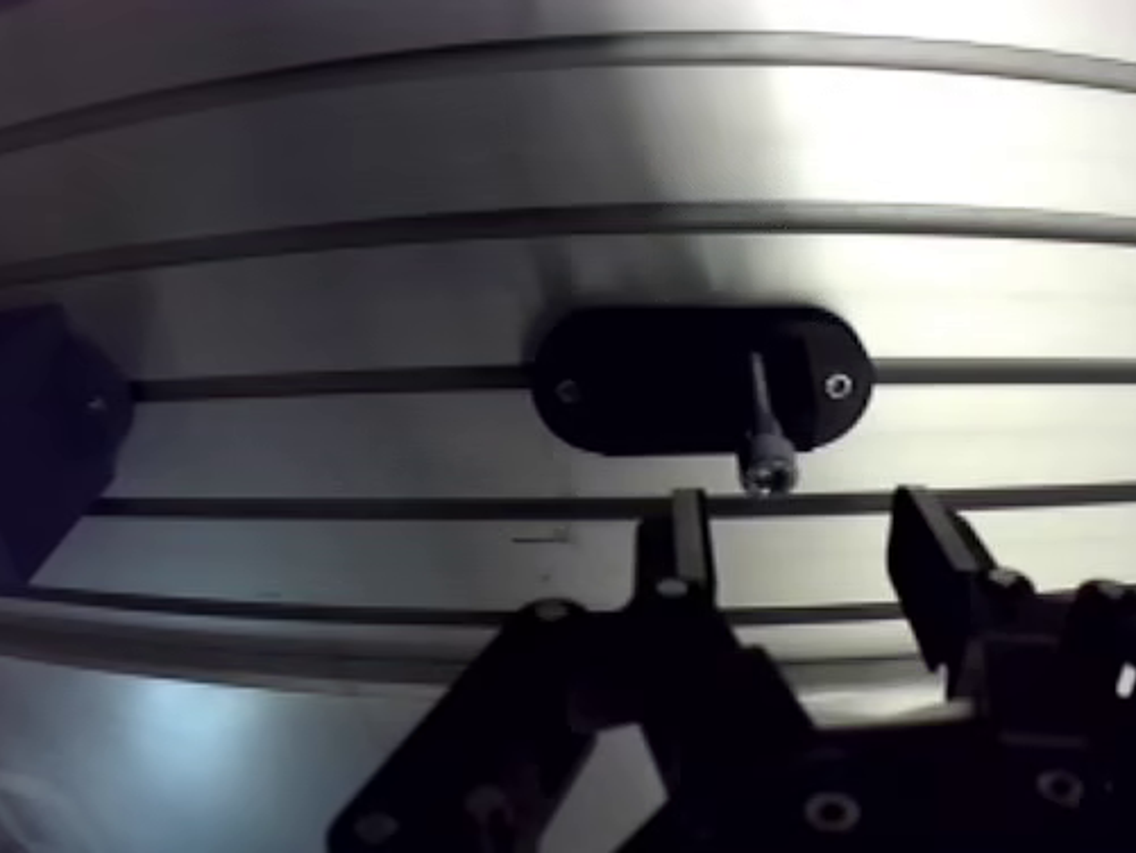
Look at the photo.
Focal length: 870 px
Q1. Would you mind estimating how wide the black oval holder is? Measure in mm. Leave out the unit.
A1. 44

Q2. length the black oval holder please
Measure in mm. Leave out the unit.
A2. 105

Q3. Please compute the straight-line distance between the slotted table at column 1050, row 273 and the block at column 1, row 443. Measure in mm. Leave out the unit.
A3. 342

